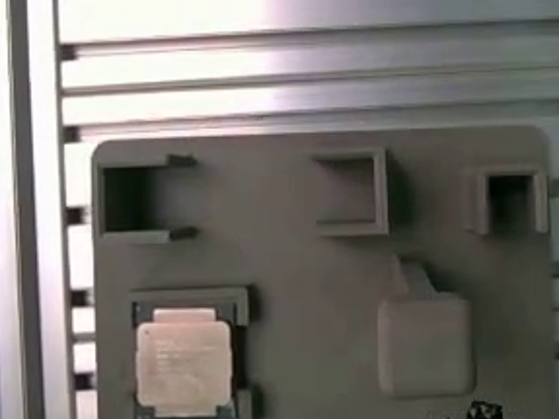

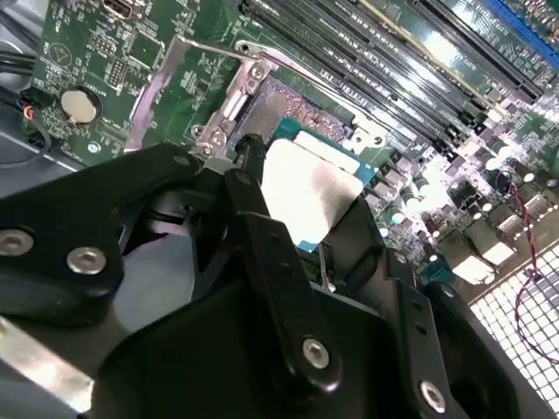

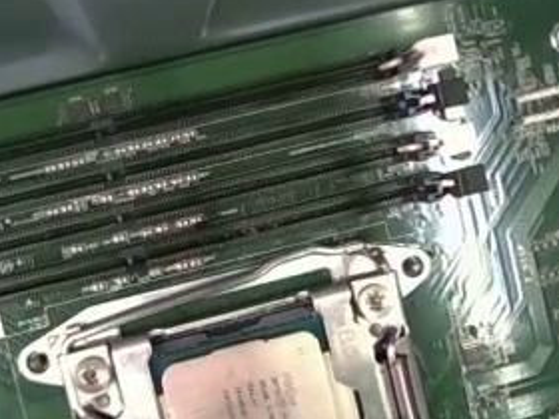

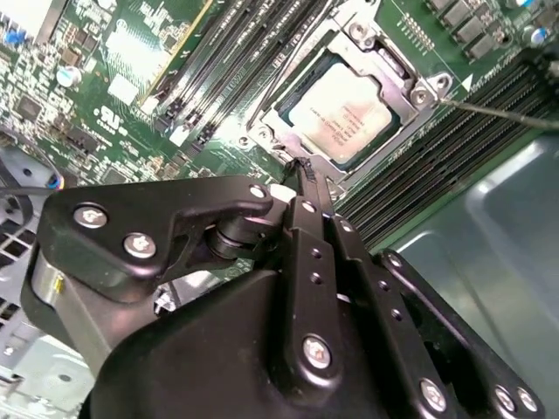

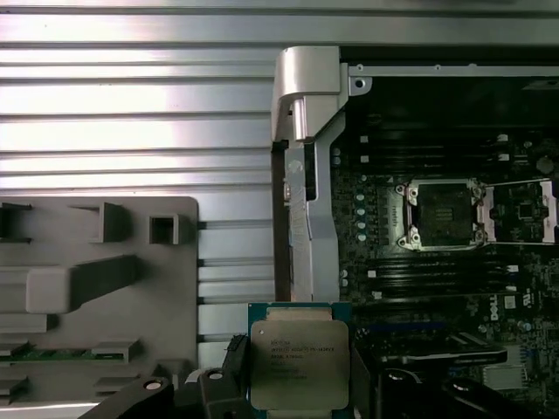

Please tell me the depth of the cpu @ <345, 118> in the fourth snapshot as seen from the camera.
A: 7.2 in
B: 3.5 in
A
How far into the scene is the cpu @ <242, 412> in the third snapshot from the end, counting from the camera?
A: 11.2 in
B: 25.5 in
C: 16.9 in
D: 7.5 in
D
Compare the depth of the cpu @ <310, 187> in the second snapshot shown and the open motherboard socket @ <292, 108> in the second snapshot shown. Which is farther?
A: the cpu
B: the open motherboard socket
B
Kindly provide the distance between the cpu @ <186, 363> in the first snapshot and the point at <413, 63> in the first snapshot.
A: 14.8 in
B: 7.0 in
B
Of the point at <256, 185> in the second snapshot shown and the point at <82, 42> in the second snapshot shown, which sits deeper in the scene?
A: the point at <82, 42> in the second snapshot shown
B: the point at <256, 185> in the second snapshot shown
A
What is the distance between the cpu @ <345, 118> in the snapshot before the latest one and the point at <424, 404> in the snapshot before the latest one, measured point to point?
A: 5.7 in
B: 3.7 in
A
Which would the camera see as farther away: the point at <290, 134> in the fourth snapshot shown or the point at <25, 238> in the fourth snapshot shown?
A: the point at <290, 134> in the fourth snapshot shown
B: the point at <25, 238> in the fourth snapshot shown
B
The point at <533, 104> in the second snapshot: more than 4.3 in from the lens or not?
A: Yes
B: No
A
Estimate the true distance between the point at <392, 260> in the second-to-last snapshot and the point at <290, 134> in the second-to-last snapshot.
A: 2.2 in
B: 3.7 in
B
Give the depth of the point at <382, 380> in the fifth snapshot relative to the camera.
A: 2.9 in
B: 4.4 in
B
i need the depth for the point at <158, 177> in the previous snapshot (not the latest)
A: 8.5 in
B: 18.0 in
A
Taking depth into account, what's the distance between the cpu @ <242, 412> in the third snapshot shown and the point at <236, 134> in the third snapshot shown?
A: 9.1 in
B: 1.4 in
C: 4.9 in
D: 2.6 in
D
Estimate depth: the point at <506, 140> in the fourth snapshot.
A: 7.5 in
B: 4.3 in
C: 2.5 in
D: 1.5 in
A
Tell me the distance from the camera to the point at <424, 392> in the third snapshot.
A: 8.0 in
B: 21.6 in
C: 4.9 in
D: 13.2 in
A
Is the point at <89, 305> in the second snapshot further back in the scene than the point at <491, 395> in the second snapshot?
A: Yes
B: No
B
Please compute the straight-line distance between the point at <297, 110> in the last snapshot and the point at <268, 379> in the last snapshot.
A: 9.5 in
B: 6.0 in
B
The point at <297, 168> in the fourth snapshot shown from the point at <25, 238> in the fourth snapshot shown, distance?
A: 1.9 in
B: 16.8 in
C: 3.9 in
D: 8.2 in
D
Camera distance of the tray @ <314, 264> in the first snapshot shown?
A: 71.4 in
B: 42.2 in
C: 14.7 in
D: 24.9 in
C
